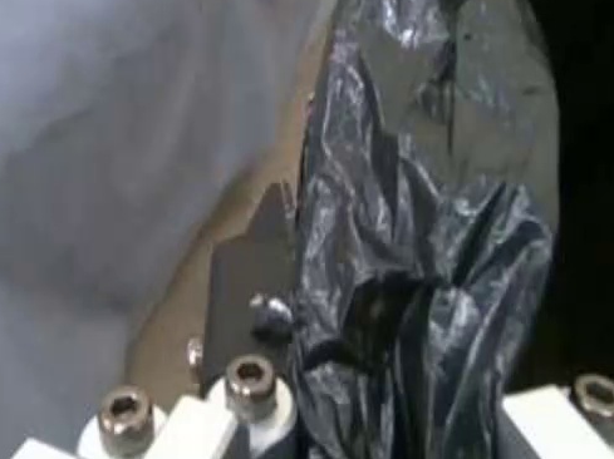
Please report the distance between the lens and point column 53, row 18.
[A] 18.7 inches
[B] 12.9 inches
B

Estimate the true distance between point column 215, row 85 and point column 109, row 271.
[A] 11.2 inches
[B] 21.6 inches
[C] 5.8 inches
C

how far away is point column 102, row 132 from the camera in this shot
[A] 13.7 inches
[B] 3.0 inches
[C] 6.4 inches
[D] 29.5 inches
A

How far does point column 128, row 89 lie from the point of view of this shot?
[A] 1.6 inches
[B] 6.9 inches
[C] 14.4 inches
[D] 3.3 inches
C

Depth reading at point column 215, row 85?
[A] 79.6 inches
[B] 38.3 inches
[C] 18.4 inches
C

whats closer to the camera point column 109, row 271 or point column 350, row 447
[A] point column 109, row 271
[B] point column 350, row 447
B

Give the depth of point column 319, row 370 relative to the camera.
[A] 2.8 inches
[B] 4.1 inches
B

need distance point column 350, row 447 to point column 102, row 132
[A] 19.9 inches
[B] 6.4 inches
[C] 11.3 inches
C

